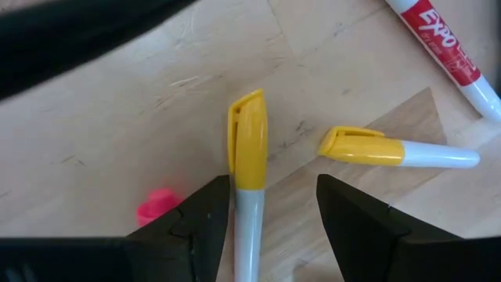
Across, is the yellow cap @ (357,145) bigger than 0.03 m?
1. Yes
2. No
=> 2.
In the real world, how long is the yellow cap @ (357,145)?
1. 0.036 m
2. 0.018 m
=> 1.
